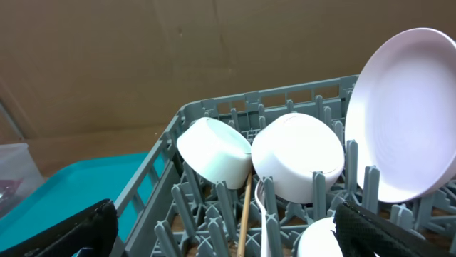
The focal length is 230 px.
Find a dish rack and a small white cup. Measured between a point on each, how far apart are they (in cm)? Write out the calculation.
Dish rack: pixel (179, 205), depth ≈ 27.1 cm
Small white cup: pixel (214, 148), depth ≈ 29.4 cm
Gap in the image plane ≈ 7.6 cm
Depth gap = 29.4 - 27.1 = 2.3 cm
Straight-line distance = √(gap in the image plane² + depth gap²) = √(7.6² + 2.3²) = 7.9 cm
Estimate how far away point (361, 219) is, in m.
0.08
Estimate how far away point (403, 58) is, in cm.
25.8
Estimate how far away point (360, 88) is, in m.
0.33
